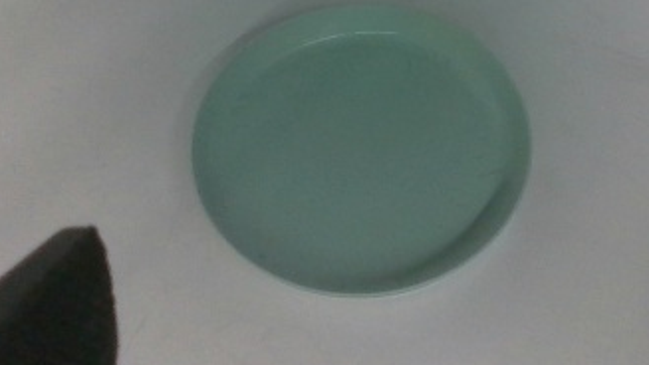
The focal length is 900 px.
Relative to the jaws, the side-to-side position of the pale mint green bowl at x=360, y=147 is 0.5 cm left.
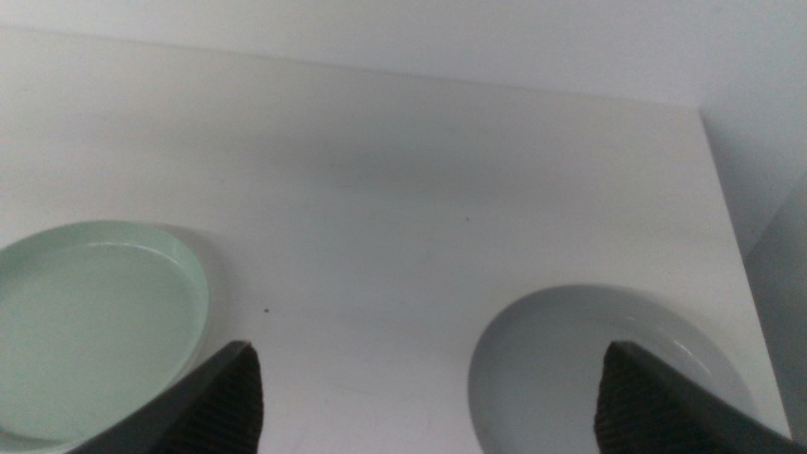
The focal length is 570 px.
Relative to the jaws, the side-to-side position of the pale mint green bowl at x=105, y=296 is 23.3 cm left.
